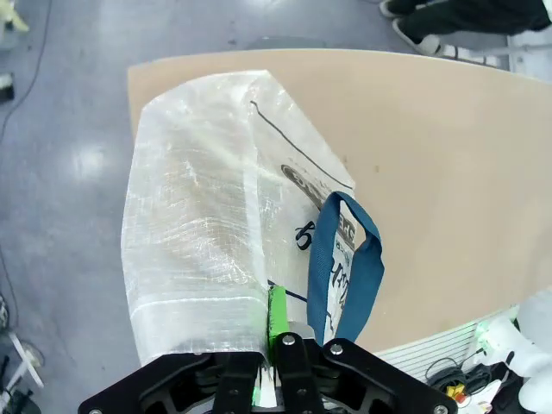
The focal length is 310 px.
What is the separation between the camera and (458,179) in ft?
1.746

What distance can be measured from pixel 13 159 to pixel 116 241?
708 millimetres

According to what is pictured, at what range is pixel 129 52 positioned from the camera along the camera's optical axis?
3.714 feet

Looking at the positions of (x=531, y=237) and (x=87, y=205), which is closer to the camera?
(x=531, y=237)

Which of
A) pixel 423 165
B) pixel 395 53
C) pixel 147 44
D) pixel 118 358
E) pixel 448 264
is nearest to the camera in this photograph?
pixel 395 53

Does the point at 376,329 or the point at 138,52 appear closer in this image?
the point at 376,329

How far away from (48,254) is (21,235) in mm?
200

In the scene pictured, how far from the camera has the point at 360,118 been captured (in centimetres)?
47.4

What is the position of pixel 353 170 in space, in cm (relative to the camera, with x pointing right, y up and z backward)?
(13.6, 7.0, -49.5)

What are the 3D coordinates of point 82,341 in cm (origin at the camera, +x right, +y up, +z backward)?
(-110.2, -75.3, -150.2)

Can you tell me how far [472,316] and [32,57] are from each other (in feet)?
6.472

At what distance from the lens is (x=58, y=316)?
4.706 feet

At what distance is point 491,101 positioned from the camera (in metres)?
0.496

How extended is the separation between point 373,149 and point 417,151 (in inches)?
3.64

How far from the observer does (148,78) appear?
0.411 meters

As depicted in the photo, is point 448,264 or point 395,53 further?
point 448,264

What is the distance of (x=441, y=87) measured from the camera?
47.7 cm

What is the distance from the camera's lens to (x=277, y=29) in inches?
46.51

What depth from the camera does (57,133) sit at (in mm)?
1182

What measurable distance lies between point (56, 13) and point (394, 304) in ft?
5.756

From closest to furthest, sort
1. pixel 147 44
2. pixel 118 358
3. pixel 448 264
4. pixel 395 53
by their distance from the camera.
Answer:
pixel 395 53
pixel 448 264
pixel 147 44
pixel 118 358

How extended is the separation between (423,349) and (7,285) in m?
2.069

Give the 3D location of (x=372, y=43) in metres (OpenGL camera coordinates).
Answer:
(0.470, 0.779, -1.239)
